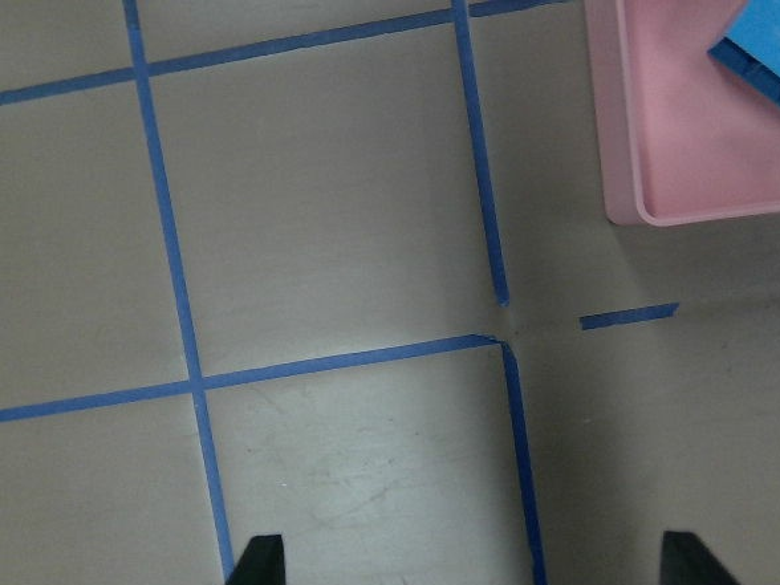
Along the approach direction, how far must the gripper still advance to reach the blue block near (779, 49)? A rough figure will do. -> ~273 millimeters
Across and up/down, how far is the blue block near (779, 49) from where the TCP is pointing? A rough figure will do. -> right by 219 millimeters, up by 208 millimeters
